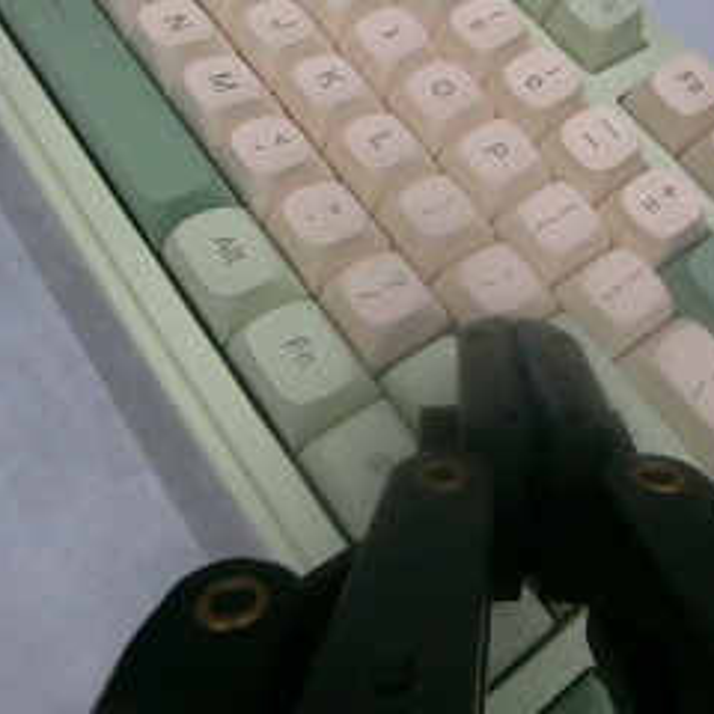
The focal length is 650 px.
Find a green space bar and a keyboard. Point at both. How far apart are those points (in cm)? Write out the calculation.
Green space bar: at (150, 156), depth: about 12.0 cm
Keyboard: at (340, 174), depth: about 12.9 cm
Gap across the image: about 3.4 cm
Depth gap = 12.9 - 12.0 = 0.9 cm
Distance = sqrt(gap across the image^2 + depth gap^2) = sqrt(3.4^2 + 0.9^2) = 3.5 cm
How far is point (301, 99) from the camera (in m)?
0.13
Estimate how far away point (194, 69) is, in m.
0.13
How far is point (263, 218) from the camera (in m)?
0.12
